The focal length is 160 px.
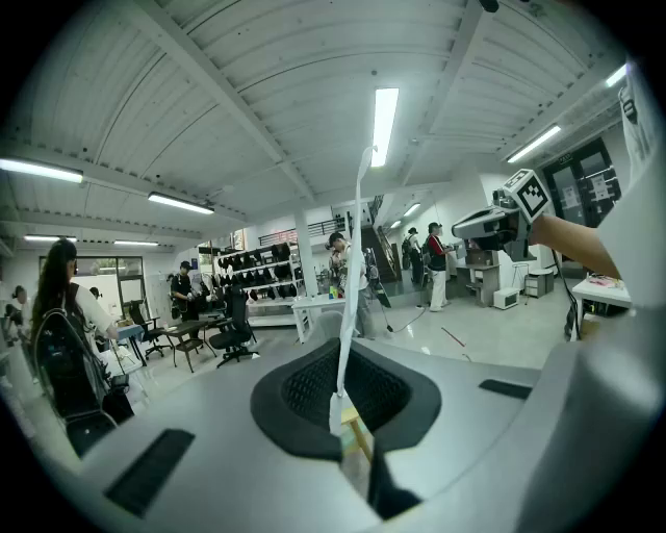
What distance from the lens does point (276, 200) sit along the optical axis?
333.0 cm

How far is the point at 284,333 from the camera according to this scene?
2.981 m

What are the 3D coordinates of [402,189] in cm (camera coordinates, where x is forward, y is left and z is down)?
(330.6, -155.4, -173.4)

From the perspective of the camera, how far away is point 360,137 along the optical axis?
1818mm

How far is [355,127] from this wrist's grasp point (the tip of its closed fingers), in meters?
2.351

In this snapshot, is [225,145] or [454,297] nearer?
[225,145]

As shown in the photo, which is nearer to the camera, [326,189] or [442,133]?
[442,133]

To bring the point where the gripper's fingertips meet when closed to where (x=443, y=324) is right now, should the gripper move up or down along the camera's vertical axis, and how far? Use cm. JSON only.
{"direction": "down", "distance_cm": 91.9}

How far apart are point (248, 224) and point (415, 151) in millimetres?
4036

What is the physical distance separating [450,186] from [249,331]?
519.2 cm

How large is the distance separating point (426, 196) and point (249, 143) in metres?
4.921

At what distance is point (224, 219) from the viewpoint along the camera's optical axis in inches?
135.37

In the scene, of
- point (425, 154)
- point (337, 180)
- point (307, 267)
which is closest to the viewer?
point (425, 154)

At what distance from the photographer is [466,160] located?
229.6 cm

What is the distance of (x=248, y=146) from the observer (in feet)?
5.117

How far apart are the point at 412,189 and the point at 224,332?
476.3 cm

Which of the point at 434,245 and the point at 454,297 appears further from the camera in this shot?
the point at 454,297

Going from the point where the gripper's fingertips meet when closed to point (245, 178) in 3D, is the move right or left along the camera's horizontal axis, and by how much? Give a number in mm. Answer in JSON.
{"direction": "left", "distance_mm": 1354}

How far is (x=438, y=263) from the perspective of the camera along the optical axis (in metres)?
2.647

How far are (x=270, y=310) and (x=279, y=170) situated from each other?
350.4 centimetres

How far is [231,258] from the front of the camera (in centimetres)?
324.4

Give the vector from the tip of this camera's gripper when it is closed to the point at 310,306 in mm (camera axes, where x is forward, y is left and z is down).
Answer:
(1862, 326, 491)

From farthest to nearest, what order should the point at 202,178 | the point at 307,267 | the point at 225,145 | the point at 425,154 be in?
the point at 307,267
the point at 425,154
the point at 202,178
the point at 225,145

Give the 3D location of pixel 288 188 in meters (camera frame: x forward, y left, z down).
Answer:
(2.942, 0.943, -1.531)

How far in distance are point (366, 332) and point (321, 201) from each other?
9.459 ft

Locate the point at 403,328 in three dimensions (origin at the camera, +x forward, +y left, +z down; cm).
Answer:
(239.4, -112.8, 106.8)

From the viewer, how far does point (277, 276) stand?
10.048ft
